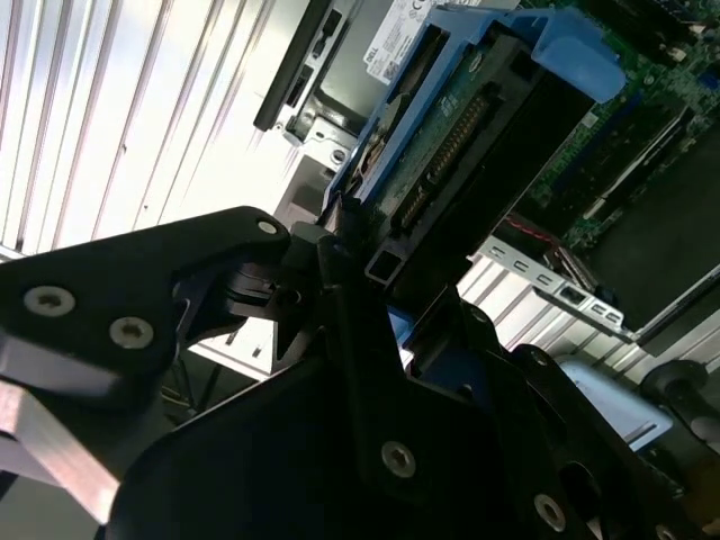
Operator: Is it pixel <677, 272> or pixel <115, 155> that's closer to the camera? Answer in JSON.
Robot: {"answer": "pixel <677, 272>"}
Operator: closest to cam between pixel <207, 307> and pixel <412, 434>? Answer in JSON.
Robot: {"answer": "pixel <412, 434>"}
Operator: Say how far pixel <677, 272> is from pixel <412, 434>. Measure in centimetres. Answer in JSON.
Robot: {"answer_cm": 37.8}
